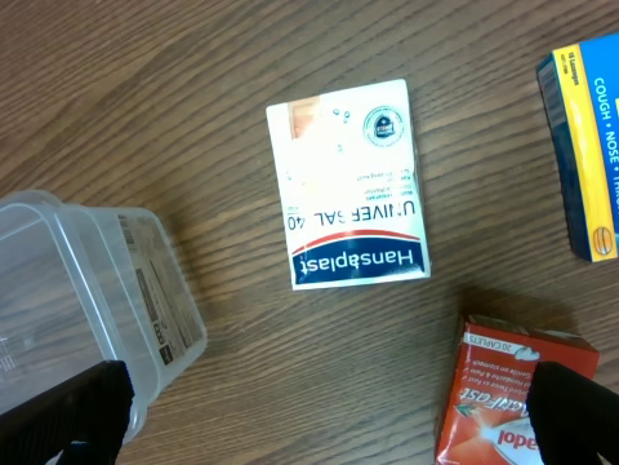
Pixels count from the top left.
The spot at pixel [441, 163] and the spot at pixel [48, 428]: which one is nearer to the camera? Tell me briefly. Looks like the spot at pixel [48, 428].
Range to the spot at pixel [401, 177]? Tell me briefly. 22.0 centimeters or so.
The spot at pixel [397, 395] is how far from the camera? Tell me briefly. About 27.2 centimeters.
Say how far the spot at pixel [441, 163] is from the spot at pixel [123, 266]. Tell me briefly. Around 19.2 centimeters.
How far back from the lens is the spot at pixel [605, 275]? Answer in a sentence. Its depth is about 23.6 centimeters.
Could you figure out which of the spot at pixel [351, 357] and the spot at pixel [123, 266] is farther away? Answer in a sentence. It would be the spot at pixel [351, 357].
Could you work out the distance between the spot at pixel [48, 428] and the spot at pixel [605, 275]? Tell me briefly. Somewhere around 27.2 centimeters.
